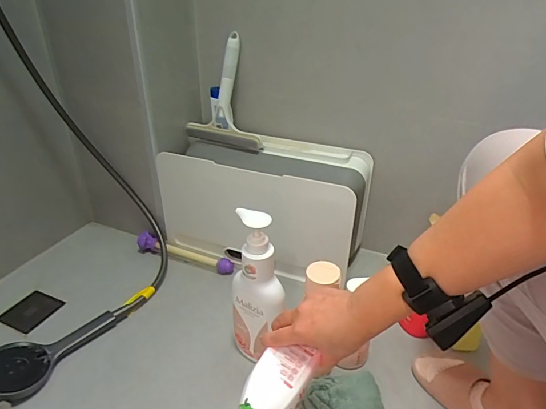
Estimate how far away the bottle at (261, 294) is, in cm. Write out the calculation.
Edge pixels: (254, 210), (254, 362)
Actual size ~ 26.1 cm
Size in the image = 362 - 210 = 152 px
Focal length ~ 390 px
Depth = focal length * actual size / size in the image = 390 * 26.1 / 152 = 67.0 cm
